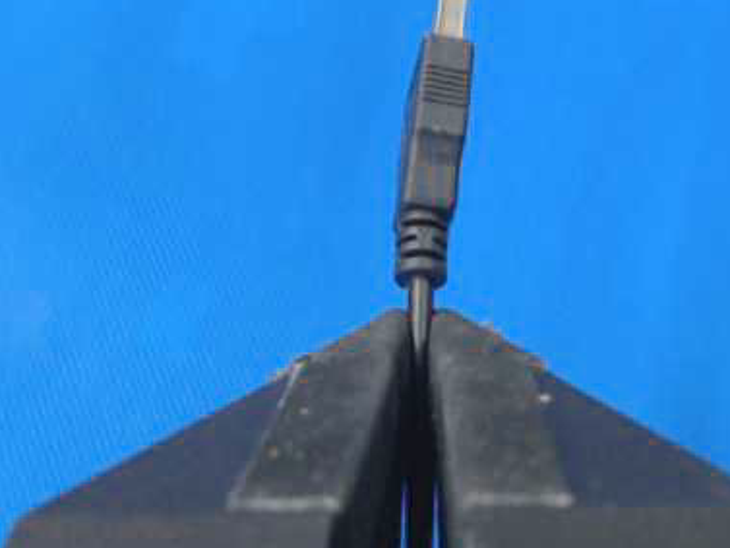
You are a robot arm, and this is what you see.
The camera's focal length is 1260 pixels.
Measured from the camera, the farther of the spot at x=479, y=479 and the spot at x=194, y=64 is the spot at x=194, y=64.
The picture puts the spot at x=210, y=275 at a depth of 0.257 m.
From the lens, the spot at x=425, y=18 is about 0.293 m away.
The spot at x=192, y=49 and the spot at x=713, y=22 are 0.120 m apart.
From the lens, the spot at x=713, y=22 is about 0.291 m away.
